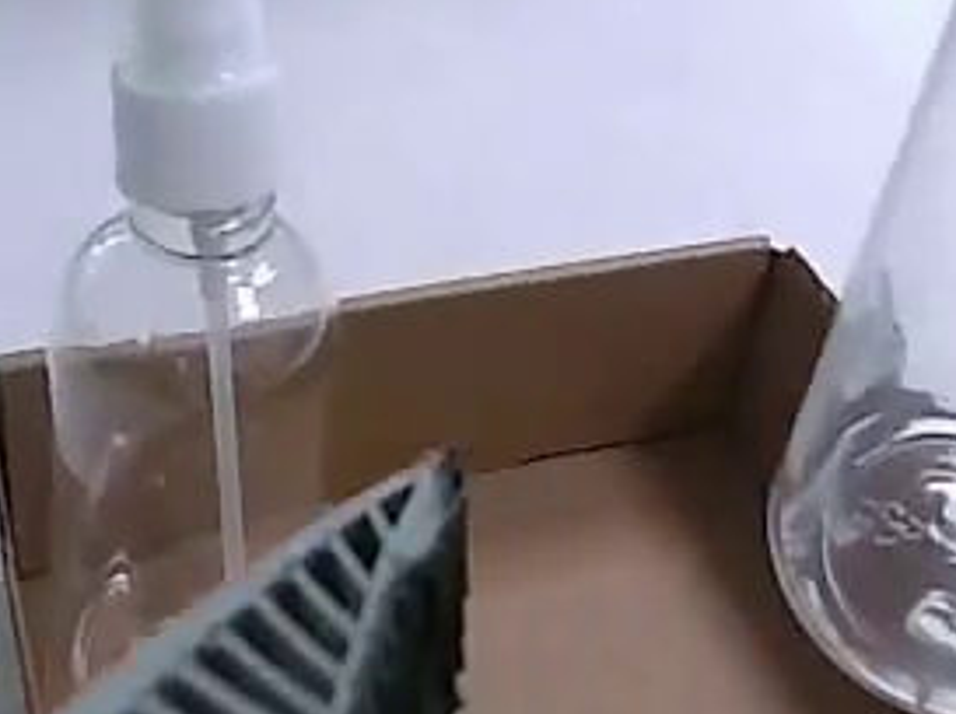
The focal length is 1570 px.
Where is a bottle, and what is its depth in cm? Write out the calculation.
Location: (190, 337)
Opposite edges: (64, 276), (320, 276)
Span in the image = 320 − 64 = 256 px
Real span ≈ 3.7 cm
Depth = focal length × real span / span in the image = 1570 × 3.7 / 256 = 22.7 cm
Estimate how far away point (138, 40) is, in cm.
21.5
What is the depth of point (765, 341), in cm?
34.4
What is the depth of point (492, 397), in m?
0.330
